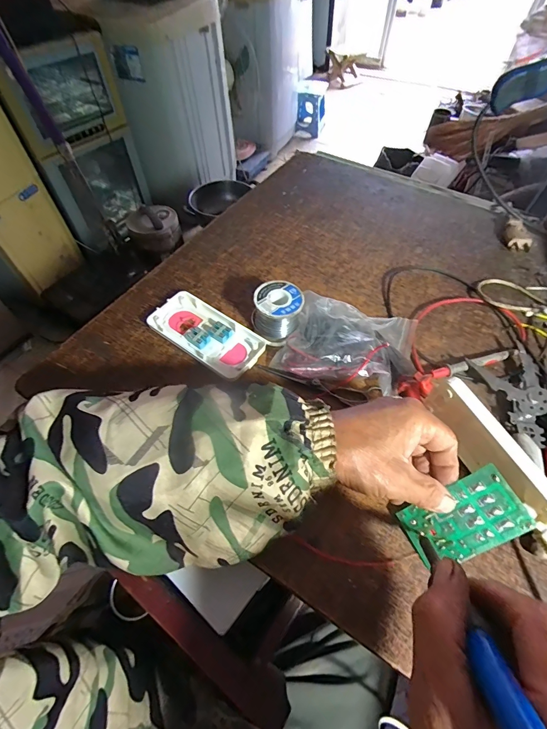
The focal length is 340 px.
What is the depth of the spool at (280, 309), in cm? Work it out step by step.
Edge pixels: (276, 280), (276, 346)
Real size ≈ 7.1 cm
Size in the image = 346 - 280 = 66 px
Distance = focal length × real size / size in the image = 340 × 7.1 / 66 = 36.6 cm
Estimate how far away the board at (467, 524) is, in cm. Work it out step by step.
Edge pixels: (412, 547), (516, 494)
Real size ≈ 9.1 cm
Size in the image = √((516 - 412)² + (547 - 494)²) = 117 px
Distance = focal length × real size / size in the image = 340 × 9.1 / 117 = 26.4 cm
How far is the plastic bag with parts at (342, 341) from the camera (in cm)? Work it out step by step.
Edge pixels: (287, 337), (415, 372)
Real size ≈ 14.1 cm
Size in the image = √((415 - 287)² + (372 - 337)²) = 133 px
Distance = focal length × real size / size in the image = 340 × 14.1 / 133 = 36.0 cm
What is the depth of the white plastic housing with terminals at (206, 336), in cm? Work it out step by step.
Edge pixels: (161, 305), (253, 366)
Real size ≈ 12.0 cm
Size in the image = √((253 - 161)² + (366 - 305)²) = 110 px
Distance = focal length × real size / size in the image = 340 × 12.0 / 110 = 37.1 cm
